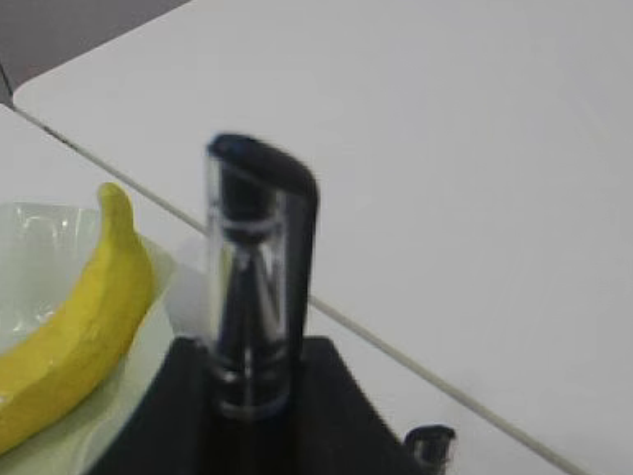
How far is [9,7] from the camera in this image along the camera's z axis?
4.173ft

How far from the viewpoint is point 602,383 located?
388mm

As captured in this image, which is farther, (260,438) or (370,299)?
(370,299)

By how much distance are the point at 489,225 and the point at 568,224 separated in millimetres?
43

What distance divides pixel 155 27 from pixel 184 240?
355mm

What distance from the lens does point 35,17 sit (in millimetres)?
1304

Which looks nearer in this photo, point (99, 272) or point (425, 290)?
point (99, 272)

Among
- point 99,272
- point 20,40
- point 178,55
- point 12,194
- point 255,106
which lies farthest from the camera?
point 20,40

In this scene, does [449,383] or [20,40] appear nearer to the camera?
[449,383]

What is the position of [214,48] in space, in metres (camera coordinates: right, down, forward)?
(-0.093, -0.173, 0.724)

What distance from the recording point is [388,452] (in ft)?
0.286

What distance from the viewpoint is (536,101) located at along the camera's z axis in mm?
585

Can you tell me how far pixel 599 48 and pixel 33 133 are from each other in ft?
1.474

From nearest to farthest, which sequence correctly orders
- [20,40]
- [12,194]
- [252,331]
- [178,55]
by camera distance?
[252,331] < [12,194] < [178,55] < [20,40]

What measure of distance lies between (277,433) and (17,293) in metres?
0.387

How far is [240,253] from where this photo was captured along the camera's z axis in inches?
3.64

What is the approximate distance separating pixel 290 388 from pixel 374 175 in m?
0.445

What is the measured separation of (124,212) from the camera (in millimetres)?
378

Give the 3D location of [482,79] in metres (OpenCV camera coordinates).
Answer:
(0.125, -0.120, 0.617)

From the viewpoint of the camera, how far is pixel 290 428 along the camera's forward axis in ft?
0.328

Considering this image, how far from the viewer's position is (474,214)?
495 millimetres

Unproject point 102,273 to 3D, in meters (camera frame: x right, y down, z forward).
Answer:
(-0.103, 0.018, 0.384)

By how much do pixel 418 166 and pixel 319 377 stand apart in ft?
1.466
